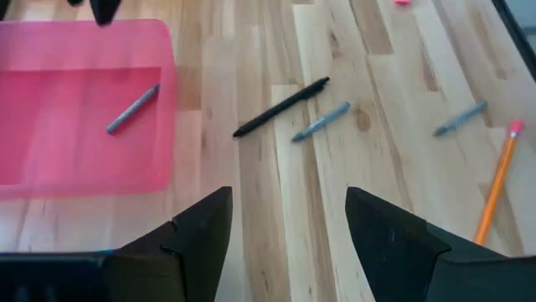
Left or right: where is the orange pencil relative to the jaws? Right for the orange pencil.
How far must the end effector move forward until its tips are level with the orange pencil? 0.234 meters in the pointing direction.
